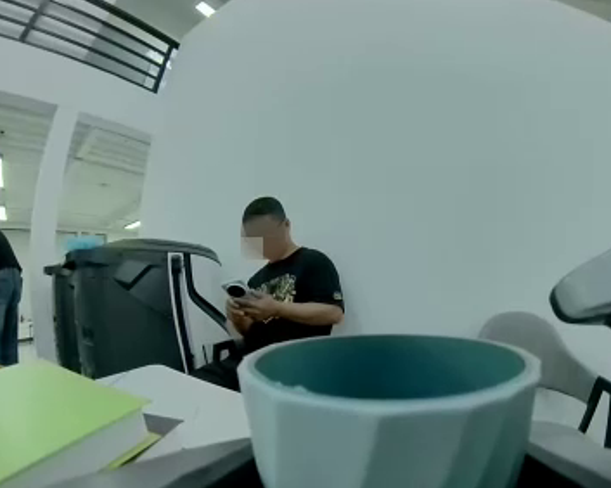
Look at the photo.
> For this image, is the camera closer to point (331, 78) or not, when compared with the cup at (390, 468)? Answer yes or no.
no
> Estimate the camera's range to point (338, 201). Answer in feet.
4.0 ft
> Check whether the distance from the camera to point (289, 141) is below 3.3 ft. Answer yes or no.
no
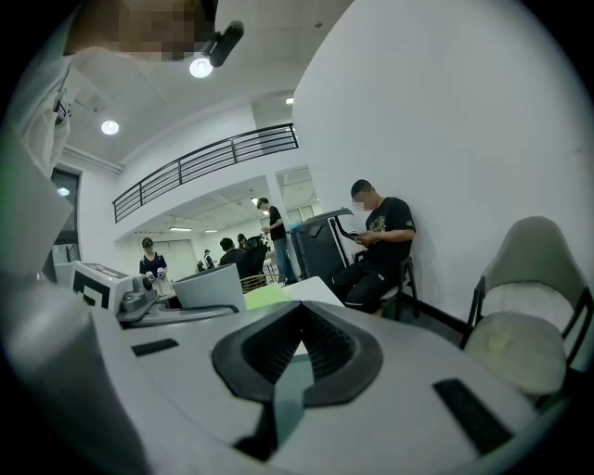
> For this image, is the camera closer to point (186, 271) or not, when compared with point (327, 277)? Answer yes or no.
no
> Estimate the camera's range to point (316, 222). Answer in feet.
4.4 ft
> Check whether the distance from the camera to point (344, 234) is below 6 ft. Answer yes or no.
yes
